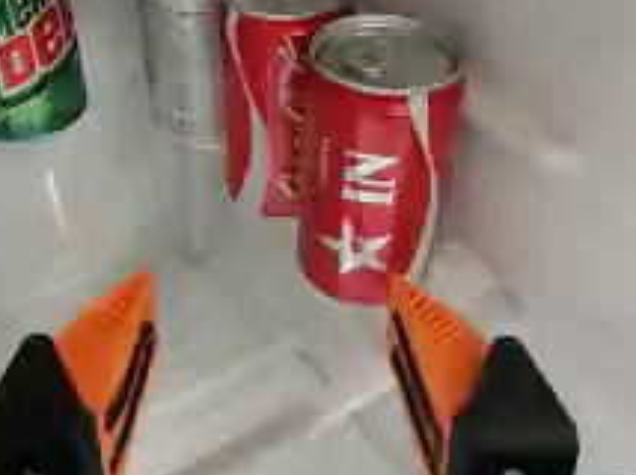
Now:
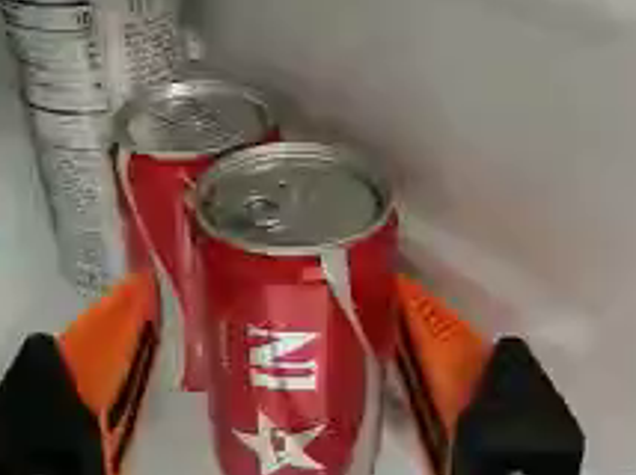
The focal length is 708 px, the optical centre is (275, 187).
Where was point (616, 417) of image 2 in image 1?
[601, 226]
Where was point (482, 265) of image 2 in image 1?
[511, 113]
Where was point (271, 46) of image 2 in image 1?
out of view
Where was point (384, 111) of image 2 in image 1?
out of view
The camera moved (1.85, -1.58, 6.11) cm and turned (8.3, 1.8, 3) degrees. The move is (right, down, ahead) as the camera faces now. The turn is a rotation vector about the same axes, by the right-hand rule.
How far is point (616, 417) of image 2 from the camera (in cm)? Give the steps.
In image 1: (601, 226)
Lens distortion: small
Corrected for the turn = (601, 226) rotated by (-8.3, -1.8, -3) degrees = (584, 312)
Parallax in y = 312 - 417 = -105 px
Pixels from centre = 312 - 187 = 125 px
Depth = (focal length × move down - pixels from centre × move ahead) / parallax = (708 × (-1.58) - 125 × 6.11) / (-105) = (-1118.64 - 763.75) / (-105) = -1882.39 / (-105) = 17.9 cm
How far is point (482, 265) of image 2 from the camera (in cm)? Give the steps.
In image 1: (511, 113)
Lens distortion: small
Corrected for the turn = (511, 113) rotated by (-8.3, -1.8, -3) degrees = (484, 205)
Parallax in y = 205 - 265 = -60 px
Pixels from centre = 205 - 187 = 18 px
Depth = (focal length × move down - pixels from centre × move ahead) / parallax = (708 × (-1.58) - 18 × 6.11) / (-60) = (-1118.64 - 109.98) / (-60) = -1228.62 / (-60) = 20.5 cm
